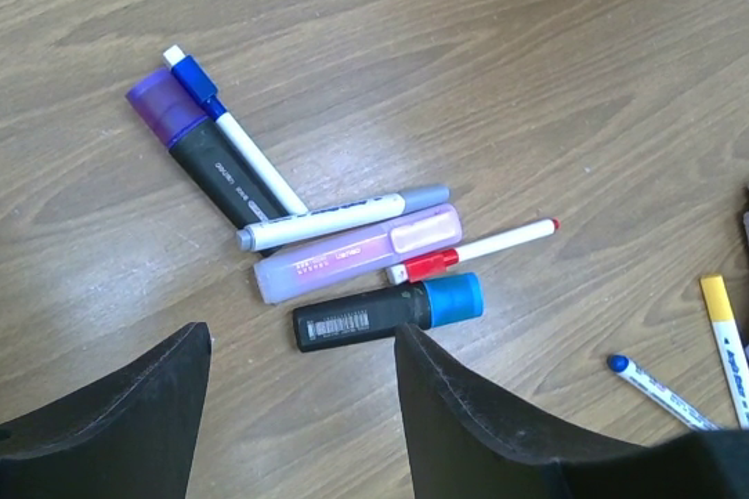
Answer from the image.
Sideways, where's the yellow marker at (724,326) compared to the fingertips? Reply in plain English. The left-right offset of the yellow marker at (724,326) with respect to the end effector is 271 mm to the right.
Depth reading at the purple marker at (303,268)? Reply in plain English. From the lens, the purple marker at (303,268) is about 281 mm away.
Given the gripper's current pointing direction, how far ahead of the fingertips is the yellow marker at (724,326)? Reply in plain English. The axial distance from the jaws to the yellow marker at (724,326) is 116 mm.
